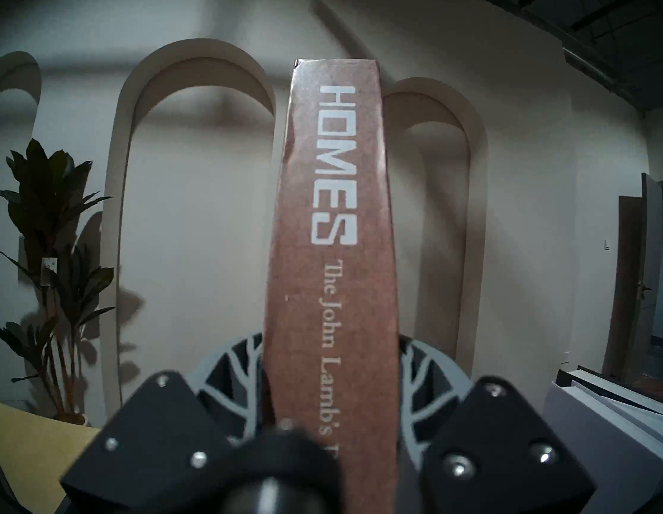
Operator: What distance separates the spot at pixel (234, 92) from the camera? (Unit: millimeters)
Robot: around 1531 millimeters
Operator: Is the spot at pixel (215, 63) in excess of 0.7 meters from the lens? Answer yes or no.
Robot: yes
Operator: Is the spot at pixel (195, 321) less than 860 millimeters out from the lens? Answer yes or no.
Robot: no
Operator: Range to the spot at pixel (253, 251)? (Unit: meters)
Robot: around 1.595 meters
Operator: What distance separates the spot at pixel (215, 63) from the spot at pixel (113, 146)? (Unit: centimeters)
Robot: around 72.8 centimeters
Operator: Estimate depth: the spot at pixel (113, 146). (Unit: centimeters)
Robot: around 127.1 centimeters
